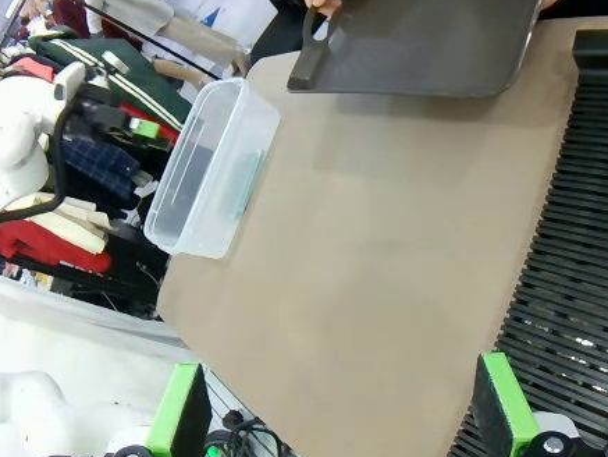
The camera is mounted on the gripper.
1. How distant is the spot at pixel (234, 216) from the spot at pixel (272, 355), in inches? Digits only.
11.0
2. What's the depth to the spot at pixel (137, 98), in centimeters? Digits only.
163.9
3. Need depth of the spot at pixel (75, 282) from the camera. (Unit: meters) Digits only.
2.007
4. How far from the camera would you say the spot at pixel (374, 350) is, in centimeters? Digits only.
56.3
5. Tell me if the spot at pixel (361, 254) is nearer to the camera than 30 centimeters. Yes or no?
No
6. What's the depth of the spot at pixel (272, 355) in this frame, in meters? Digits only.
0.704
